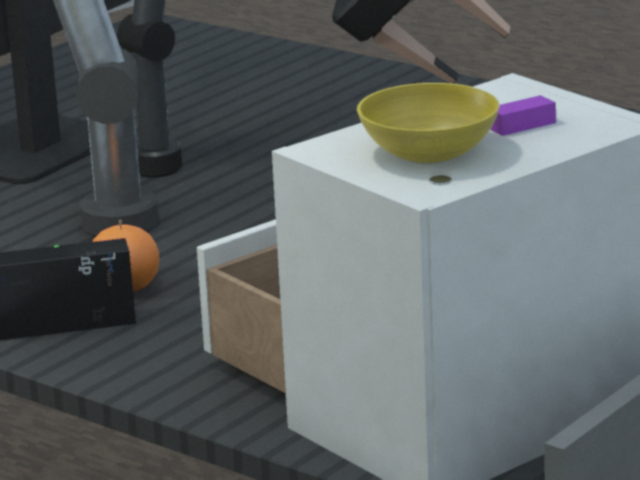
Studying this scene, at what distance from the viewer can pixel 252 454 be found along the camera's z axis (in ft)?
7.48

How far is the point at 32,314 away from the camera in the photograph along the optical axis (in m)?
2.55

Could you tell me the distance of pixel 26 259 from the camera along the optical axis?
2.53m

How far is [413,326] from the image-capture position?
82.99 inches

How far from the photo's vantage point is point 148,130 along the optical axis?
298.7 cm

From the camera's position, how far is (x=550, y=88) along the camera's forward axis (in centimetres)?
234.1

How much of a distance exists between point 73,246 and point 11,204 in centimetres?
39.7

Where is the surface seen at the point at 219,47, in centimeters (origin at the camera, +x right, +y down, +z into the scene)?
(-15.5, -29.6, 350.0)

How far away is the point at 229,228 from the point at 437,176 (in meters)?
0.74

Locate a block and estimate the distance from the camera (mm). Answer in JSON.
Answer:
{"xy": [524, 115], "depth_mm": 2224}

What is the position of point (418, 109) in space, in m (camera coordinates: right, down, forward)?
(0.097, -0.128, 2.231)

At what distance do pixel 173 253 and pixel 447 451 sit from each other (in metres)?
0.70

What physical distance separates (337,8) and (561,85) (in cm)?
316.3

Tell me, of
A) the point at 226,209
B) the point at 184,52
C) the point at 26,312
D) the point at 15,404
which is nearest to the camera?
the point at 26,312

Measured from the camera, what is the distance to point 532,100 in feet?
7.37

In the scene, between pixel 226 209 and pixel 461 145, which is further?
pixel 226 209

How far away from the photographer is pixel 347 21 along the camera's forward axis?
2.75 metres

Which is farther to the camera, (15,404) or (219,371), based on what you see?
(15,404)
